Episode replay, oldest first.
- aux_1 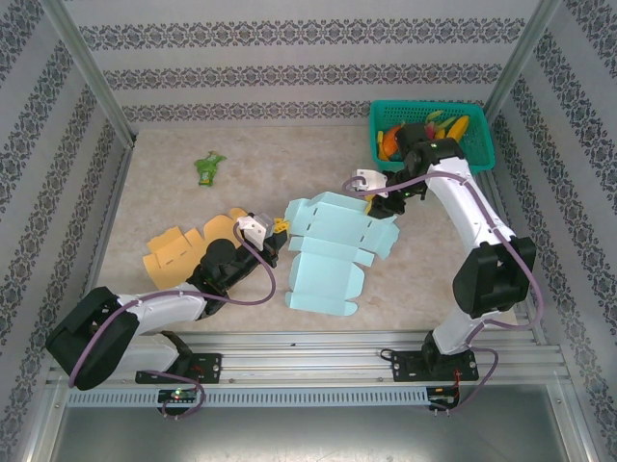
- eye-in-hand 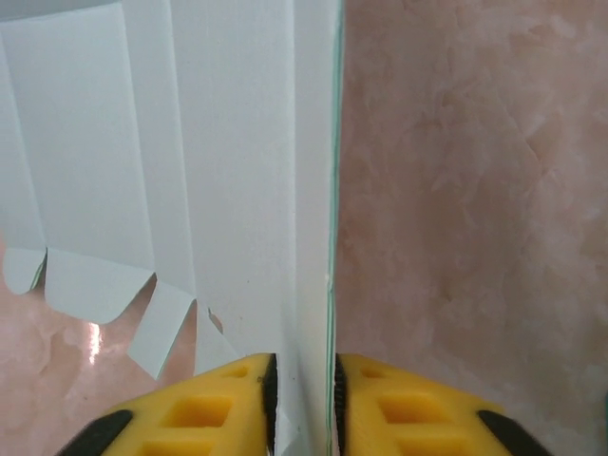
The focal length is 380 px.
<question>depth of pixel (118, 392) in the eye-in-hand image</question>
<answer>Approximately 26.4 cm.</answer>
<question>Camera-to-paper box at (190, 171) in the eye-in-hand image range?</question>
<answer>Close to 18.1 cm.</answer>
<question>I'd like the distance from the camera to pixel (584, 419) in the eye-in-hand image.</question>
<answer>About 28.6 cm from the camera.</answer>
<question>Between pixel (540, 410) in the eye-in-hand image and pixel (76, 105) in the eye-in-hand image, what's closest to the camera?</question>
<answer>Closer: pixel (76, 105) in the eye-in-hand image</answer>
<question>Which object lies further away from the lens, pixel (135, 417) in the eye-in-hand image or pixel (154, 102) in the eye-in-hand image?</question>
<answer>I think pixel (154, 102) in the eye-in-hand image.</answer>
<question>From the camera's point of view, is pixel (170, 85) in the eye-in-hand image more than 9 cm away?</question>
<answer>yes</answer>
